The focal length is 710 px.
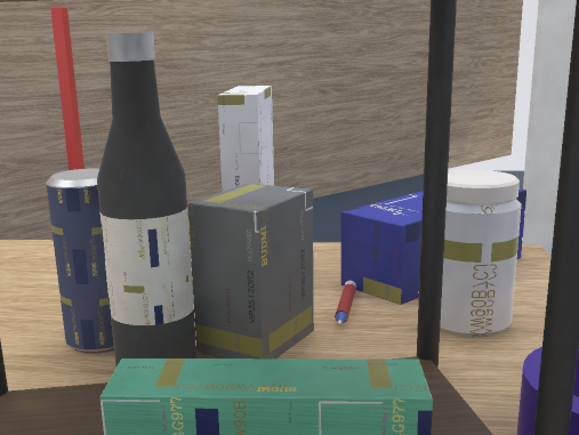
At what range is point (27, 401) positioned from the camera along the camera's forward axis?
17.30 inches

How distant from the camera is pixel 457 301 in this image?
0.54 metres

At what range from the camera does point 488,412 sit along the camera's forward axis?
44.0cm

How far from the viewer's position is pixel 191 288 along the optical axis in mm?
499

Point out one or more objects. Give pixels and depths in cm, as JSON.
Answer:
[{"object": "bottle", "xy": [144, 214], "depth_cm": 45.9}, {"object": "can", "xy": [80, 259], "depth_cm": 50.4}, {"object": "jar", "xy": [480, 252], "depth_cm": 52.6}]

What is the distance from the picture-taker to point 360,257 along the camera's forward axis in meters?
0.64

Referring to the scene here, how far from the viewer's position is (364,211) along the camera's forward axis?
646mm

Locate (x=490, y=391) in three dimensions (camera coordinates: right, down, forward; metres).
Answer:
(0.131, 0.114, 0.467)

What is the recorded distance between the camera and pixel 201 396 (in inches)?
14.72

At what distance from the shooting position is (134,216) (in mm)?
458

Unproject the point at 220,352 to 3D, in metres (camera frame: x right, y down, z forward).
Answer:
(-0.050, 0.099, 0.515)
